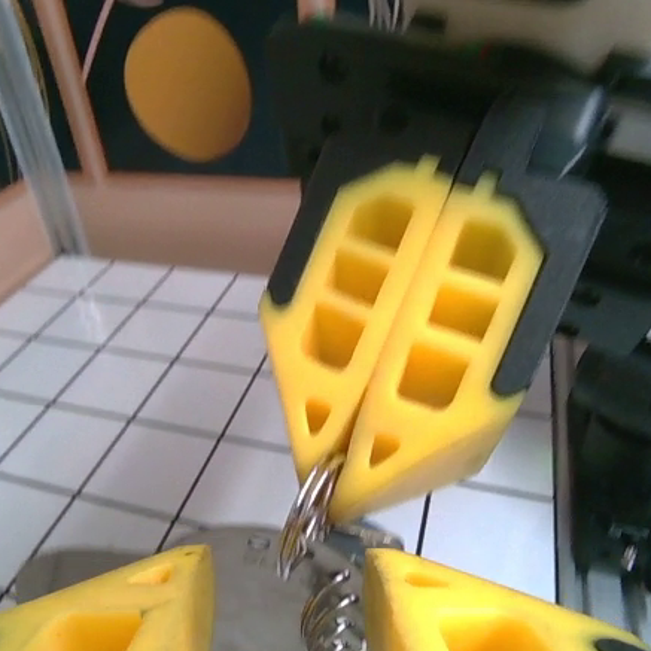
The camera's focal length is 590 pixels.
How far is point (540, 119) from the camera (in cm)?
10.8
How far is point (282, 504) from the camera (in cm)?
50.3
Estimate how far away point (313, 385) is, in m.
0.108
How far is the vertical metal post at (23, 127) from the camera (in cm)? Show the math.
Real size ≈ 6.0 cm
Edge pixels: (8, 132), (48, 120)
Size in pixels = √((48 - 8)² + (132 - 120)²) = 42 px
Depth = focal length × real size / size in pixels = 590 × 6.0 / 42 = 84.3 cm
